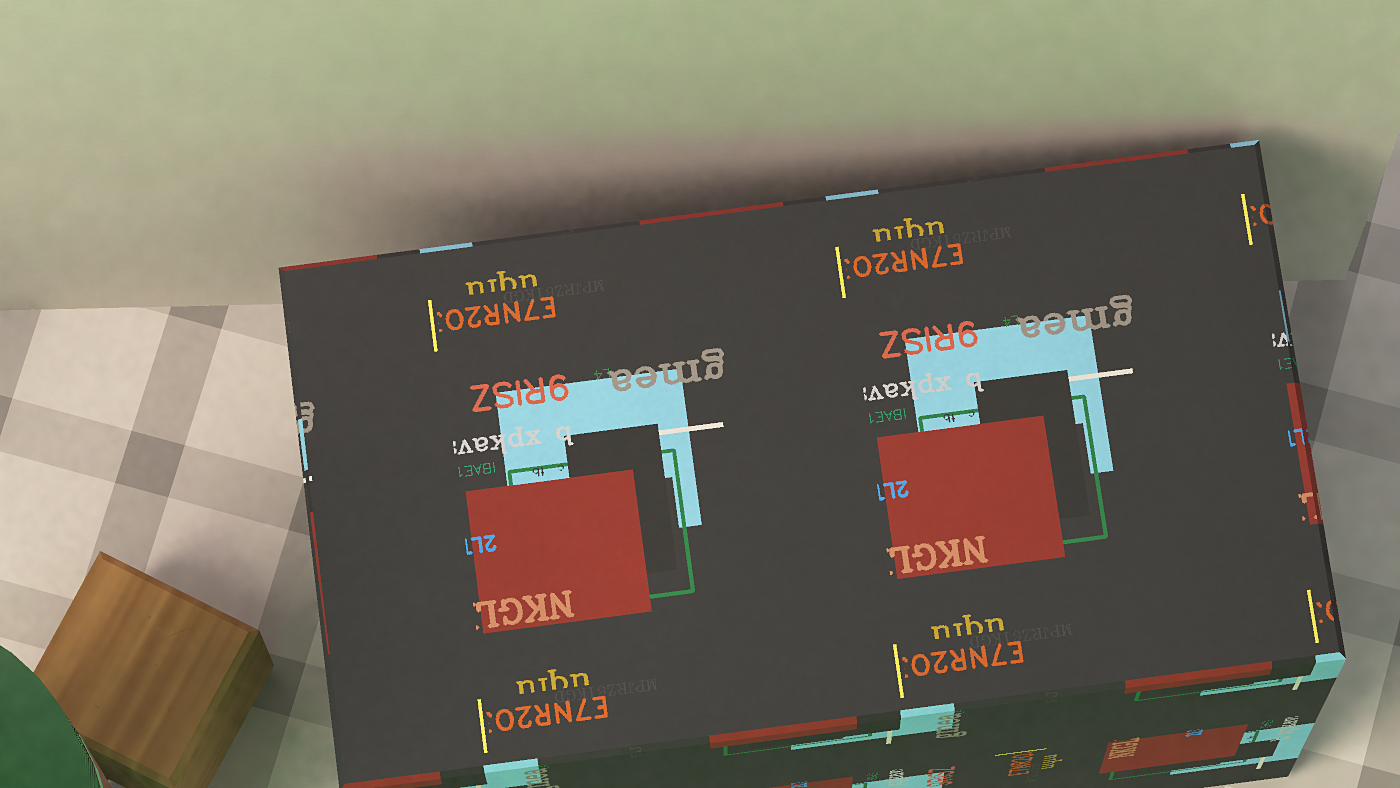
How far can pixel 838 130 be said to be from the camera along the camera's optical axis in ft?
2.280

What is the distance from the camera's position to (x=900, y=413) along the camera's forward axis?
0.681 metres

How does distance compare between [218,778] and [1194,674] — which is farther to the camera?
[218,778]

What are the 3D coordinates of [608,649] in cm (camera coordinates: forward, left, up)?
(67.4, 1.1, -3.2)

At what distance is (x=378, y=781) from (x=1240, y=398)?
0.119 meters

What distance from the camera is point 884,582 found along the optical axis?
2.216 ft

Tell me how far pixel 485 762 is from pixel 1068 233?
0.101 meters

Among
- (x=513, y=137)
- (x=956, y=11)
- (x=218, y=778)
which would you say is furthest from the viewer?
(x=218, y=778)

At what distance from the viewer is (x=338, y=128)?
69.0 centimetres

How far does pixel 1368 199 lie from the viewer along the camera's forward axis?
729mm

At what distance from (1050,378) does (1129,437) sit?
1.3cm

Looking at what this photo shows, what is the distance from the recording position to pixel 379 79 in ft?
2.202

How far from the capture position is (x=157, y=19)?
2.124 ft

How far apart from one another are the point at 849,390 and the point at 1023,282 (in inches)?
1.04

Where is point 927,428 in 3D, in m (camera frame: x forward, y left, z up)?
(0.681, -0.029, -0.004)

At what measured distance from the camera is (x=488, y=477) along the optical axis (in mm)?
680

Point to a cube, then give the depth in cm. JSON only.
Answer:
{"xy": [152, 677], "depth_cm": 72.8}

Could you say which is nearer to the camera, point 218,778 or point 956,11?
point 956,11
